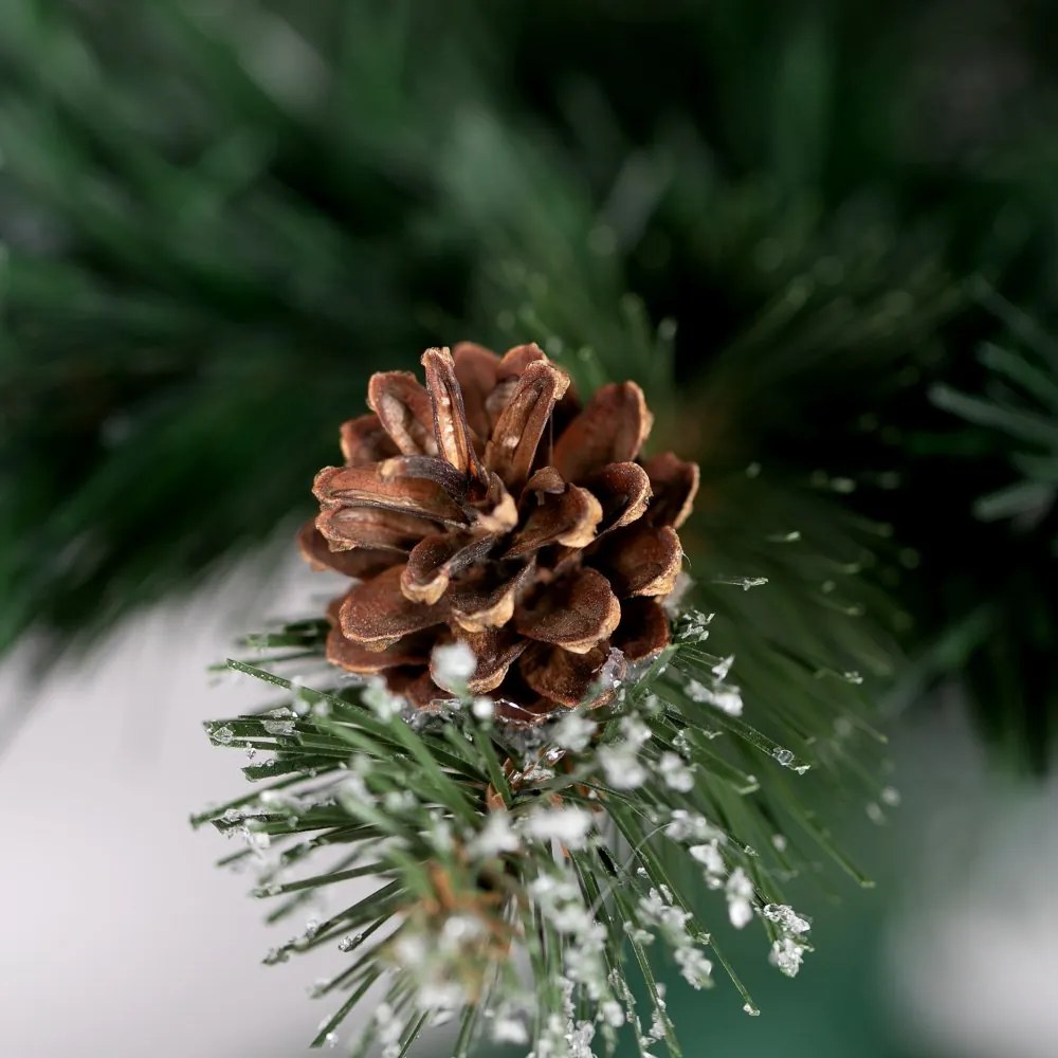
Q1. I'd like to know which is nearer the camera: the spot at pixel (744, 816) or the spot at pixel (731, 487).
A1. spot at pixel (744, 816)

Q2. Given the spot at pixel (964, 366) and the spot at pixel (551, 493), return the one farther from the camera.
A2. spot at pixel (964, 366)

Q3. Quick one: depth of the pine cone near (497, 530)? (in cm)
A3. 15.8

